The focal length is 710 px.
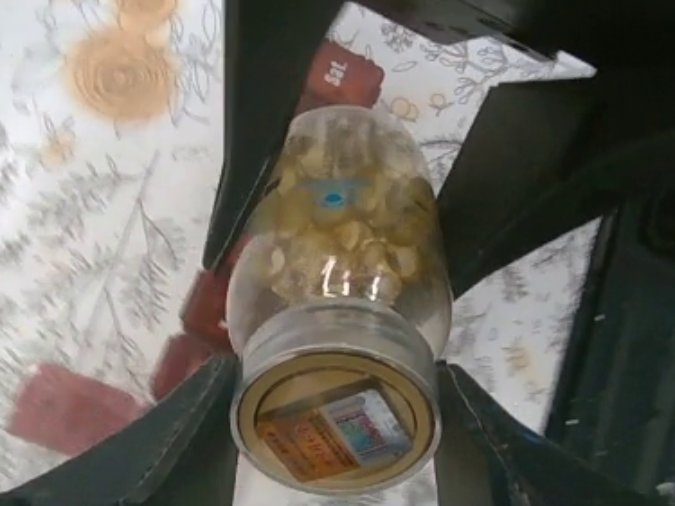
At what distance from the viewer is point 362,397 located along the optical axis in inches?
4.95

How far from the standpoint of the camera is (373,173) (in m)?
0.16

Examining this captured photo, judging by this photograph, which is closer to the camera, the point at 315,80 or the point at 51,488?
the point at 51,488

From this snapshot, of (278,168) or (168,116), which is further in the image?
(168,116)

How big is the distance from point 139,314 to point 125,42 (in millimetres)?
121

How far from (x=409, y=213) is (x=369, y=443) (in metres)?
0.06

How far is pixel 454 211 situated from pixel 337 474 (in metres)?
0.08

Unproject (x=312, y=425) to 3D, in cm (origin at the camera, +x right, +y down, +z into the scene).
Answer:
(-0.5, 3.2, 13.0)

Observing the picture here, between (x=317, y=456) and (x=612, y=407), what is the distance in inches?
9.69

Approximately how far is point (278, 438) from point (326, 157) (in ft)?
0.23

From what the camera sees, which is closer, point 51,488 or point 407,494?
point 51,488

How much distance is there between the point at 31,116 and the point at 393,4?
0.19 meters

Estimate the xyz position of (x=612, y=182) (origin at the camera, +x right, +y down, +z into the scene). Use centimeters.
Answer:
(5.5, -1.4, 14.1)

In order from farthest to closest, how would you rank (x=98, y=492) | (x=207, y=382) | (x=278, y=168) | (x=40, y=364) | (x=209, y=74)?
(x=209, y=74)
(x=40, y=364)
(x=278, y=168)
(x=207, y=382)
(x=98, y=492)

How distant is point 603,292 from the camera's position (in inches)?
13.69

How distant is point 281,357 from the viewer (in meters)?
0.12

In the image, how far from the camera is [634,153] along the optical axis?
129 mm

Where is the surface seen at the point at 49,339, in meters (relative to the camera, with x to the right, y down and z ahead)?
(-0.114, 0.034, 0.278)

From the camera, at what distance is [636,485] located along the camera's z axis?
32.8 cm

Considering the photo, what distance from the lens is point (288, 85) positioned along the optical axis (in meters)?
0.14

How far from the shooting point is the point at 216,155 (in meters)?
0.31

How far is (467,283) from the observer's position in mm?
177

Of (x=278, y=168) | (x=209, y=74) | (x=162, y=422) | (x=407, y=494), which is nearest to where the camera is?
(x=162, y=422)
